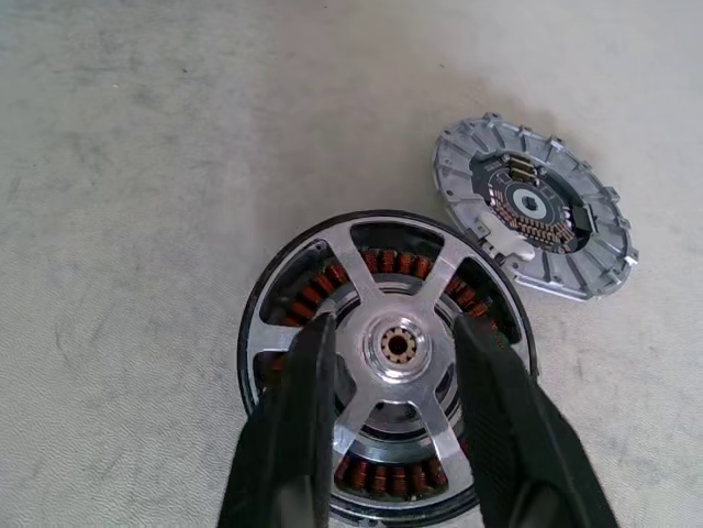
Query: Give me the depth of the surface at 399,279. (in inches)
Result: Maybe 5 in.
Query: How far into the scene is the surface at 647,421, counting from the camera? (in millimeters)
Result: Close to 161 mm.
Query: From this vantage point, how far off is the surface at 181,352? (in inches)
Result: It's roughly 6 in from the lens.
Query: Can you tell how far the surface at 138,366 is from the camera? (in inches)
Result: I'd estimate 6 in.
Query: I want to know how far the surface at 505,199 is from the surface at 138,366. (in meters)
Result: Estimated: 0.15 m.
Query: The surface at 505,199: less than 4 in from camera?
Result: No
